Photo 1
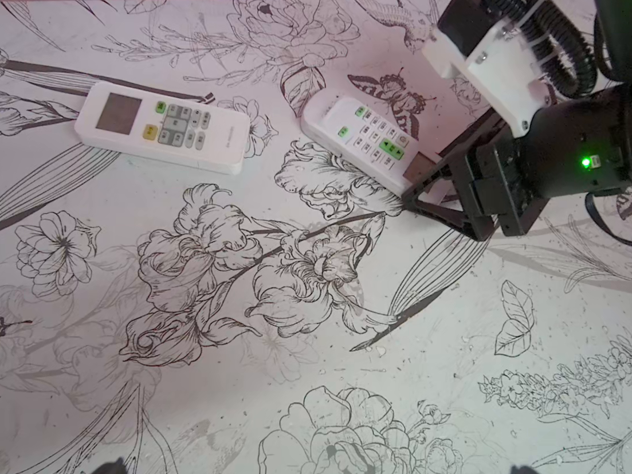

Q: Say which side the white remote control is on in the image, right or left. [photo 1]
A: left
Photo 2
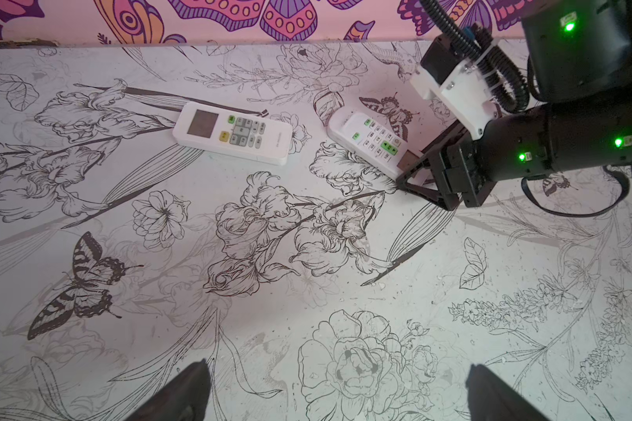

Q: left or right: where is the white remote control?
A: left
